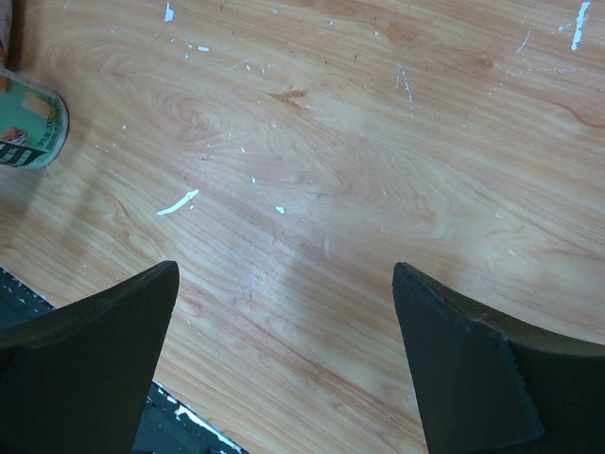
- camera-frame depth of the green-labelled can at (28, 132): 25 centimetres
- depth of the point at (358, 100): 22 centimetres
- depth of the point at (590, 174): 18 centimetres
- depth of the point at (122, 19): 27 centimetres
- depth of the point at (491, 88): 20 centimetres
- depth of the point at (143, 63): 26 centimetres
